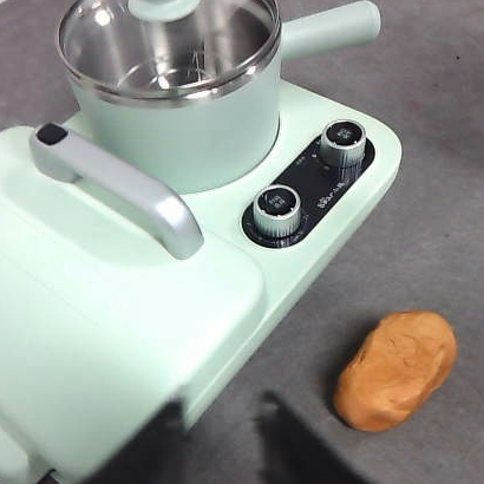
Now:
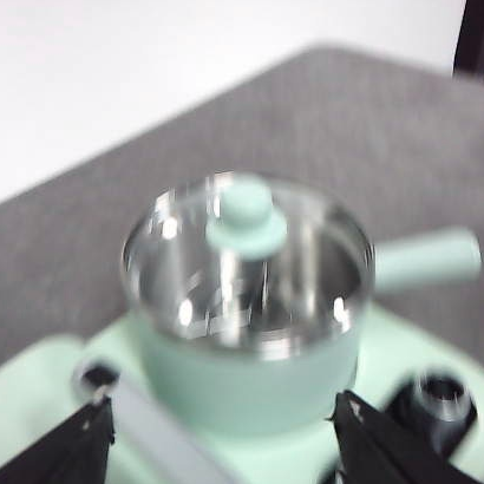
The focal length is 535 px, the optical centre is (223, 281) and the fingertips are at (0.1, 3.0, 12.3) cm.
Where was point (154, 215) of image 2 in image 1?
[84, 0]
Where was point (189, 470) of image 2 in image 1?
[131, 184]
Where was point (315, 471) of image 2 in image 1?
[240, 206]
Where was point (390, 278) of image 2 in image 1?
[300, 42]
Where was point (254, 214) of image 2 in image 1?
out of view
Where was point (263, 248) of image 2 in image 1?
[181, 7]
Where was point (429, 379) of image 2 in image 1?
[333, 128]
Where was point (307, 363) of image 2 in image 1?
[224, 100]
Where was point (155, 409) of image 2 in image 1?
[102, 150]
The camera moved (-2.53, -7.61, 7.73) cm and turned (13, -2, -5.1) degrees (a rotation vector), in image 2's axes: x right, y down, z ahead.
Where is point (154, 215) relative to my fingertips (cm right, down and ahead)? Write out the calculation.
Match in image 1: (84, 0)
Lens distortion: small
Without the rotation = (84, 0) rotated by (-13, 2, 5.1) degrees = (133, 133)
Parallax in y = 133 - 215 = -82 px
Pixels from centre = 133 - 281 = -148 px
Depth = (focal length * move down - pixels from centre * move ahead) / parallax = (535 * (-7.61) - (-148) * 7.73) / (-82) = (-4071.35 - (-1144.04)) / (-82) = -2927.31 / (-82) = 35.7 cm
Right of the camera = (x - centre x) * depth / focal length = (154 - 223) * 35.7 / 535 = -4.6 cm
Down from the camera = (y - centre y) * depth / focal length = (215 - 281) * 35.7 / 535 = -4.4 cm
From the fingertips = (right, down, depth) - fingertips = (-4.6, -4.4, 35.7) - (0.1, 3.0, 12.3) = (-4.7, -7.4, 23.4) cm
If I closed now, would that point be between the fingertips? no
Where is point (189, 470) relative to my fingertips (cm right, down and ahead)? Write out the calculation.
Match in image 1: (131, 184)
Lens distortion: small
Without the rotation = (131, 184) rotated by (-13, 2, 5.1) degrees = (155, 300)
Parallax in y = 300 - 470 = -170 px
Pixels from centre = 300 - 281 = 19 px
Depth = (focal length * move down - pixels from centre * move ahead) / parallax = (535 * (-7.61) - 19 * 7.73) / (-170) = (-4071.35 - 146.87) / (-170) = -4218.22 / (-170) = 24.8 cm
Right of the camera = (x - centre x) * depth / focal length = (189 - 223) * 24.8 / 535 = -1.6 cm
Down from the camera = (y - centre y) * depth / focal length = (470 - 281) * 24.8 / 535 = 8.8 cm
From the fingertips = (right, down, depth) - fingertips = (-1.6, 8.8, 24.8) - (0.1, 3.0, 12.3) = (-1.7, 5.8, 12.5) cm
If I closed now, would that point be between the fingertips? no
